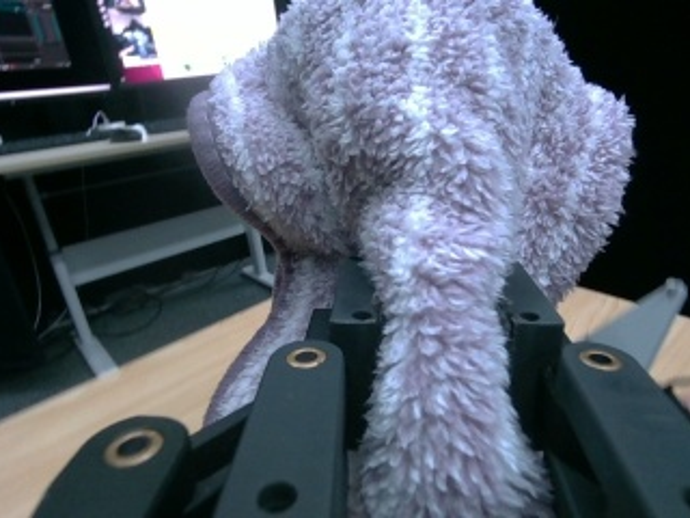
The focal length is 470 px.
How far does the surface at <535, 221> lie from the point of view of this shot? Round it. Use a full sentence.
Relative to the camera, the surface at <535, 221> sits at a depth of 10 cm.
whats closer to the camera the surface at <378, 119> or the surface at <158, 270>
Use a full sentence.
Of the surface at <378, 119> and the surface at <158, 270>, the shallower in depth is the surface at <378, 119>.
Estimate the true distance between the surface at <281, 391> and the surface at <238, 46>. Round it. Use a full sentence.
As the crow flies, the surface at <281, 391> to the surface at <238, 46> is 192 cm.
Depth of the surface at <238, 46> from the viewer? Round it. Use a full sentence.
The picture puts the surface at <238, 46> at a depth of 176 cm.
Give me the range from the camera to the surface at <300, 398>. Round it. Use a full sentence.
The distance between the camera and the surface at <300, 398> comes out to 6 cm.
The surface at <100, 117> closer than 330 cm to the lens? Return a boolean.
true
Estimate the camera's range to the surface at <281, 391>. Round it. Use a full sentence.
The estimated depth of the surface at <281, 391> from the camera is 6 cm.
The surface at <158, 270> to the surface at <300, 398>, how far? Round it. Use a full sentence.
The direct distance between the surface at <158, 270> and the surface at <300, 398> works out to 221 cm.
